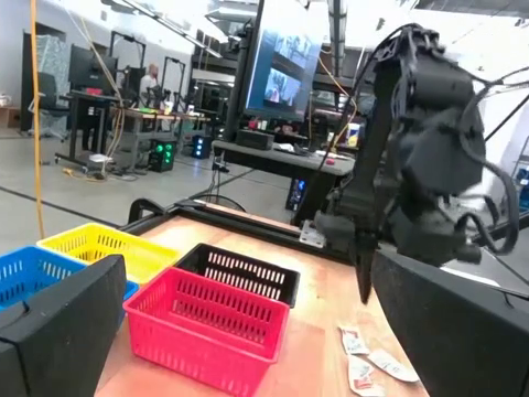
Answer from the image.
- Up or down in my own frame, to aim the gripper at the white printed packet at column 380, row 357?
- down
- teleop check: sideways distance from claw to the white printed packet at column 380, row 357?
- right 19.3 cm
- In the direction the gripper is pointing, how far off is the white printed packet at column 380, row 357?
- ~24.5 cm
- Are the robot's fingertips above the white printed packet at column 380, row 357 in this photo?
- yes
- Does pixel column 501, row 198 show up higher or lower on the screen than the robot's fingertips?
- higher
